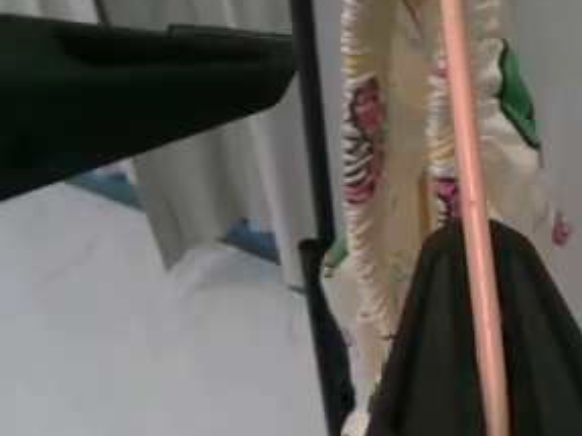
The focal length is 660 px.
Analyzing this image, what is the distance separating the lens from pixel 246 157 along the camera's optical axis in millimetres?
1886

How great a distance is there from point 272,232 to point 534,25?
1027 mm

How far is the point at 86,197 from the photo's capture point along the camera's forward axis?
2.479 m

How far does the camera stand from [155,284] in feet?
6.519

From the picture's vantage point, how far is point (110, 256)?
214.4 cm

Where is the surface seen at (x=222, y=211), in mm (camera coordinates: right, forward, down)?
(-191, 2016, -14)

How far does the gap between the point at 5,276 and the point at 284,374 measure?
0.997m

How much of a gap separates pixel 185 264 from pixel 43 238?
1.775 feet

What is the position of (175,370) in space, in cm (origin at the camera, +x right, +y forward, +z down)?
(-27.5, 167.5, 37.7)

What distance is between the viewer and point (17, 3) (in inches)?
88.69

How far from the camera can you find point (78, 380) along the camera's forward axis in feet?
5.564

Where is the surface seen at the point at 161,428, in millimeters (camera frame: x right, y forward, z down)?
(-282, 1514, 473)

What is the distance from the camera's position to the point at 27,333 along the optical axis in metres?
1.883

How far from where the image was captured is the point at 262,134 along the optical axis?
5.339ft

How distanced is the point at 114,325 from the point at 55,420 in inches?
12.64

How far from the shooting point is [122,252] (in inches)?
84.88
